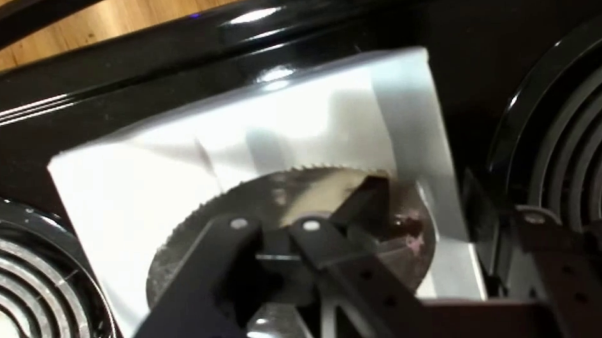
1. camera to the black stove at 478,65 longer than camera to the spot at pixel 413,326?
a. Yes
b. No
a
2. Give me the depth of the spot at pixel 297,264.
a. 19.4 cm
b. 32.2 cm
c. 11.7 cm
c
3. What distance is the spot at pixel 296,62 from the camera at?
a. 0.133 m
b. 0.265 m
b
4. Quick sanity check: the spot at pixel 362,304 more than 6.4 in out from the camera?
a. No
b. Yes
a
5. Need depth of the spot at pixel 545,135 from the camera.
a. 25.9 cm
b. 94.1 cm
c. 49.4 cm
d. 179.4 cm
a
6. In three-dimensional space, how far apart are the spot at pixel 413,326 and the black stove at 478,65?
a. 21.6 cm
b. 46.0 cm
a
